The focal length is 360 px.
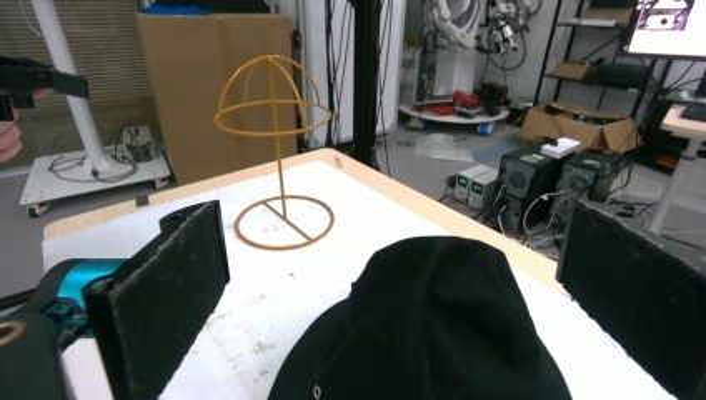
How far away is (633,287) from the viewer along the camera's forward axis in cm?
6.7

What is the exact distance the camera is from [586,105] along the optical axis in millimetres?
2908

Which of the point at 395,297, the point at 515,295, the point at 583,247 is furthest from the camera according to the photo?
the point at 515,295

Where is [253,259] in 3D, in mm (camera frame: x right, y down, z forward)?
(-139, 84, 510)

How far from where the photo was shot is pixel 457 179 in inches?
77.87

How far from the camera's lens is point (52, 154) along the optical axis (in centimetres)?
229.8

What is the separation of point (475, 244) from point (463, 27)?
120.25 inches

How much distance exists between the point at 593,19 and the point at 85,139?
11.741ft

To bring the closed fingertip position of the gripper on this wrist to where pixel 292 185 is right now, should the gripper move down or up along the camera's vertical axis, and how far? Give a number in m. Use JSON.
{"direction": "up", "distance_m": 0.033}

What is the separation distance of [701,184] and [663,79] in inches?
31.05

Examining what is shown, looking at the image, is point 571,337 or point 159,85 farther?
point 159,85

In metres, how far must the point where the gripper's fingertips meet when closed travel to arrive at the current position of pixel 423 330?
0.139

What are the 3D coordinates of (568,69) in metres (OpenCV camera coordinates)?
(1.651, -0.997, 2.752)

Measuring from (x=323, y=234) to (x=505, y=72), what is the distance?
135.34 inches

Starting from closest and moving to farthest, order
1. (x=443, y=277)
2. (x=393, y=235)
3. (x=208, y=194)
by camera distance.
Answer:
(x=443, y=277)
(x=393, y=235)
(x=208, y=194)

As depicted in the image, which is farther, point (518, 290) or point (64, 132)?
point (64, 132)

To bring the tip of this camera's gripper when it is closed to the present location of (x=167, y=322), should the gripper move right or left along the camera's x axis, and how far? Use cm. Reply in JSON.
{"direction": "left", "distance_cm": 4.4}

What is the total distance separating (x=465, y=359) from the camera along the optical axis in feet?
0.810

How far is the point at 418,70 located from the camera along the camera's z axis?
3.186 meters

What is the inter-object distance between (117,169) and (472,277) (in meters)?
2.336

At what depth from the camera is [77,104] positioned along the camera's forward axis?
6.272 ft

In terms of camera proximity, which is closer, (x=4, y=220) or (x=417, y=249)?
(x=417, y=249)

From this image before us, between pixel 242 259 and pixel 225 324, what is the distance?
0.382 feet

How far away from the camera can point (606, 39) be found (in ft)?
8.998

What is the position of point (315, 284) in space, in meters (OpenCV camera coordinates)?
(-0.048, 0.109, 0.468)

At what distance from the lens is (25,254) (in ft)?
4.973

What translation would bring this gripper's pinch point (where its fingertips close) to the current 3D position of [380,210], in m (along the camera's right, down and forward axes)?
(0.039, 0.013, 0.520)
